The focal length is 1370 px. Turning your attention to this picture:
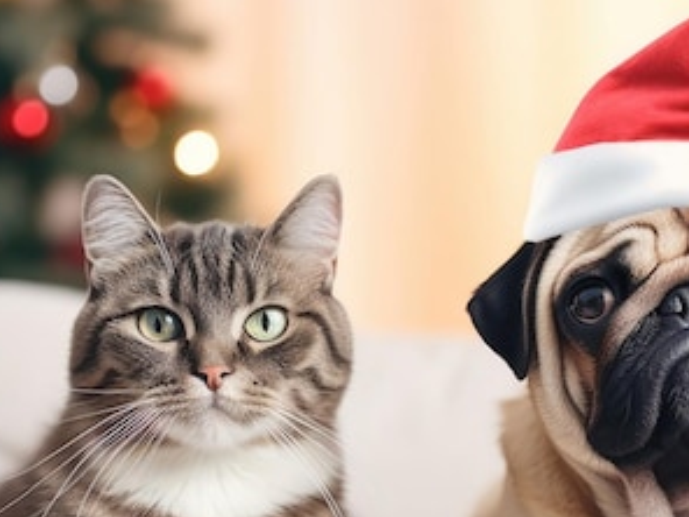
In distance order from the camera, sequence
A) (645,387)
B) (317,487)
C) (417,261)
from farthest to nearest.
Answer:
1. (417,261)
2. (317,487)
3. (645,387)

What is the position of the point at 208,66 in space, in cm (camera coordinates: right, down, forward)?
(-35, -49, 356)

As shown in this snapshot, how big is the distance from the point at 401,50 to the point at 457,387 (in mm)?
1676

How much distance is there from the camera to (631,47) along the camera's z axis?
10.8 ft

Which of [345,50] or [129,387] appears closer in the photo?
[129,387]

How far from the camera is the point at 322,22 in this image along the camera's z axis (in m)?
3.58

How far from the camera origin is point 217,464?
1391 millimetres

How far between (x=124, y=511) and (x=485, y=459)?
724 millimetres

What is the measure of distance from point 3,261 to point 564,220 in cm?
185

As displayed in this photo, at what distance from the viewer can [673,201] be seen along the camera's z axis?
50.7 inches

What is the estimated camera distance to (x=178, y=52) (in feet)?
10.9

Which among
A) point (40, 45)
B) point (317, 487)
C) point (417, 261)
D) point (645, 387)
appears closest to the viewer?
point (645, 387)

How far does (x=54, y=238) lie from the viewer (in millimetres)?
3072

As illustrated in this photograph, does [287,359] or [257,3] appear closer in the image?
[287,359]

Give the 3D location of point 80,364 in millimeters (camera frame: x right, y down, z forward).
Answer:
(-272, 110, 1433)

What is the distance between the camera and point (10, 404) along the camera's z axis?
197 centimetres

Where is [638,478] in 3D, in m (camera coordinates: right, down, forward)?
(0.28, 0.21, 1.29)

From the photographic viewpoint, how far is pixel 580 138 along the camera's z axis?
140 cm

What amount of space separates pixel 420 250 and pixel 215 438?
2.16 m

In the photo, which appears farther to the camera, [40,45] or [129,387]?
[40,45]

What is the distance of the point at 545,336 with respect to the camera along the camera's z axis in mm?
1362

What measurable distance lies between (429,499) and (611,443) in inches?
27.7

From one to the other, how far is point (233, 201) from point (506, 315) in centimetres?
174
